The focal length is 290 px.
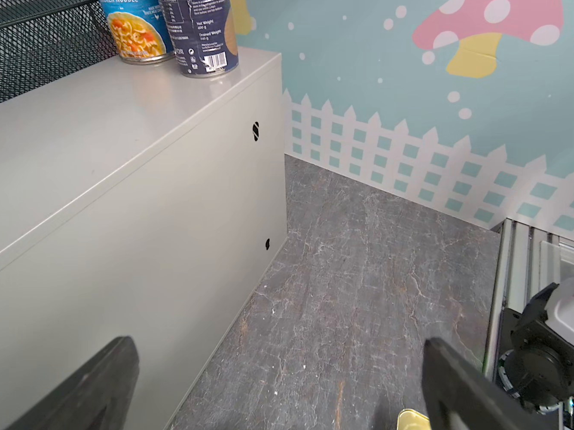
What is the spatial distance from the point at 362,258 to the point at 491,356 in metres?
0.227

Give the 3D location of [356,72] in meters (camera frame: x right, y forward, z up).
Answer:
(0.149, 0.604, 0.288)

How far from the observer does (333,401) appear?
42.3 cm

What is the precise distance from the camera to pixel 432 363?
0.094 meters

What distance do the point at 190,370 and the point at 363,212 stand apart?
441 mm

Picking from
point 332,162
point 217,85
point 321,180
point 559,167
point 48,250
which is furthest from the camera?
point 332,162

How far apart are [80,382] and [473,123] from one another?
2.149 feet

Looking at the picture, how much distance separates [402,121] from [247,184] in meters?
0.412

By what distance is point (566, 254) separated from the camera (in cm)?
57.2

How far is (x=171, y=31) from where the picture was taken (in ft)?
0.910

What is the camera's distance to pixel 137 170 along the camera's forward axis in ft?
0.724

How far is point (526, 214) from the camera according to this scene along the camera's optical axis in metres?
0.603

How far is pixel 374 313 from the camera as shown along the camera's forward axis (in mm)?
504

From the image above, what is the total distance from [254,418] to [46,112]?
425mm

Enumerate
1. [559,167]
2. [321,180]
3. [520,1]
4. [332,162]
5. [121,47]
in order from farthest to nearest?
[332,162], [321,180], [559,167], [520,1], [121,47]

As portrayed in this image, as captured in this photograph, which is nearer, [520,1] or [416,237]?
[520,1]

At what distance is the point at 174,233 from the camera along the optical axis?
28.4cm

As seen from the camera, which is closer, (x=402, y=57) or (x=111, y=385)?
(x=111, y=385)

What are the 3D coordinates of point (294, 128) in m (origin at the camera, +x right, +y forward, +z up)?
(0.022, 0.793, 0.228)

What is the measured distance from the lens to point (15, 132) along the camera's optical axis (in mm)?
243

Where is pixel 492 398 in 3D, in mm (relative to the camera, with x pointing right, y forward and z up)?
(48, 74, -40)

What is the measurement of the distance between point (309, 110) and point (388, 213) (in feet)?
1.015
